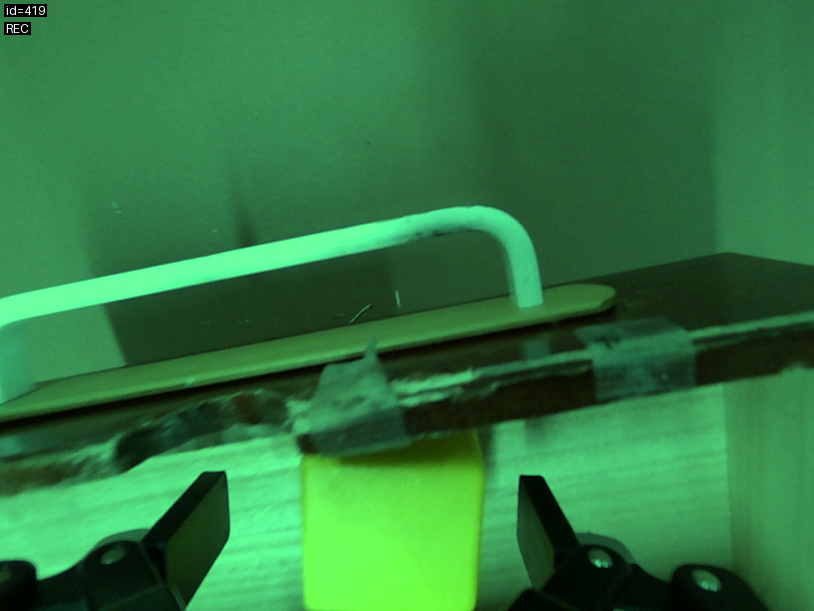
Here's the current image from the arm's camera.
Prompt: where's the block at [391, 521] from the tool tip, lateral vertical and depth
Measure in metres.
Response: 0.005 to the right, then 0.004 down, then 0.014 back

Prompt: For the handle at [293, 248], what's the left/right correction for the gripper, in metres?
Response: 0.023 to the left

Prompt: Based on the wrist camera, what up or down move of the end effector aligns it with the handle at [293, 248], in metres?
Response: 0.079 up

